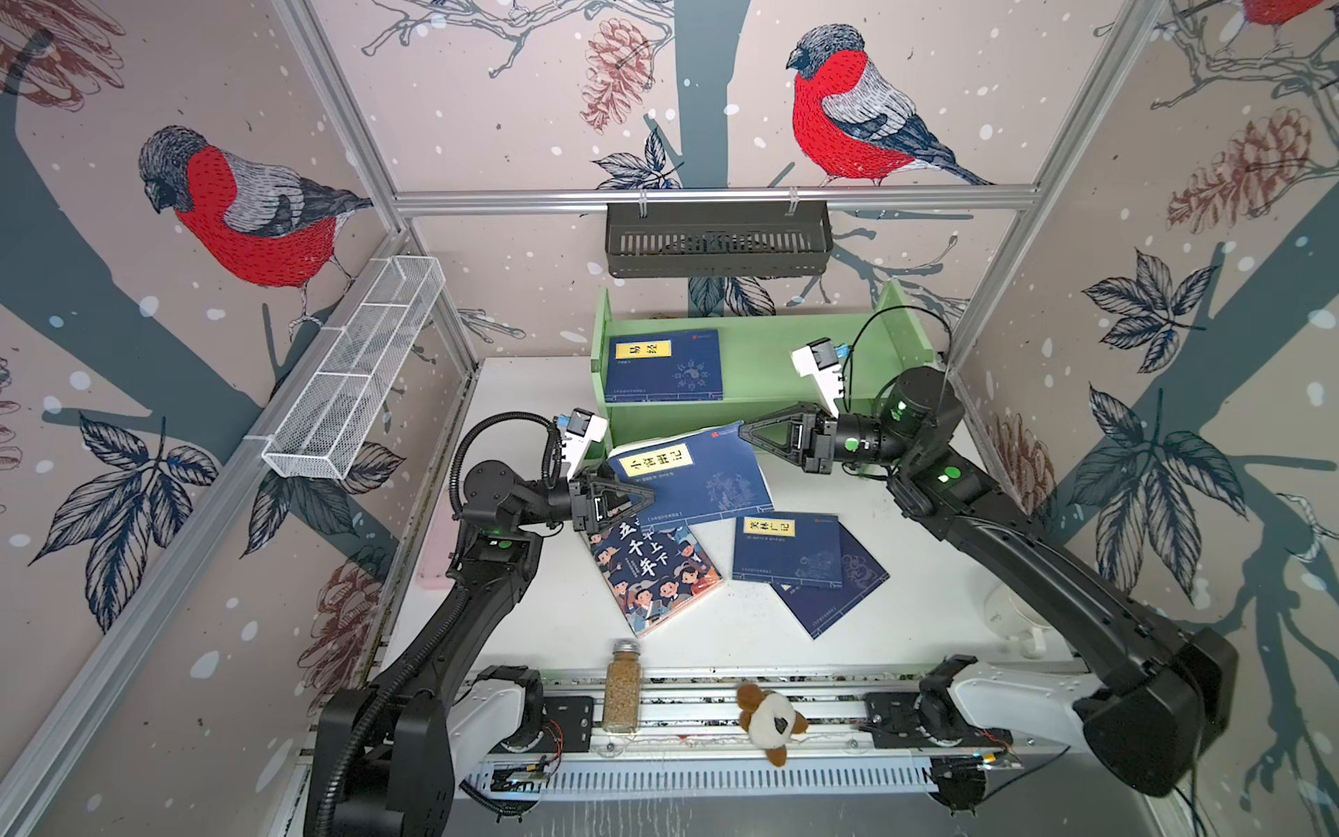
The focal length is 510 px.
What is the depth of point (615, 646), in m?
0.788
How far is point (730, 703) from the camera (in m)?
0.777
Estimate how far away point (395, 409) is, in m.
0.980
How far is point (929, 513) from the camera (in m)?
0.530
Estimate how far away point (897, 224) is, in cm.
101.3
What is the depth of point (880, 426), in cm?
57.2
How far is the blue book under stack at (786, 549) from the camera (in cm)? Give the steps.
Physical span ≈ 18.9 cm
Endpoints: (732, 549), (840, 549)
Apparent span = 840 − 732 = 108 px
Depth = focal length × physical span / apparent span = 510 × 18.9 / 108 = 89.2 cm
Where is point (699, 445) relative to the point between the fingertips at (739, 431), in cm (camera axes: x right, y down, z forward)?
-4.7, 1.8, 2.0
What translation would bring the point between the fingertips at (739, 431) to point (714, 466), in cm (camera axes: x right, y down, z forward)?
-2.9, 4.4, 1.8
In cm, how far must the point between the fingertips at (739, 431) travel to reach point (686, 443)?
6.7
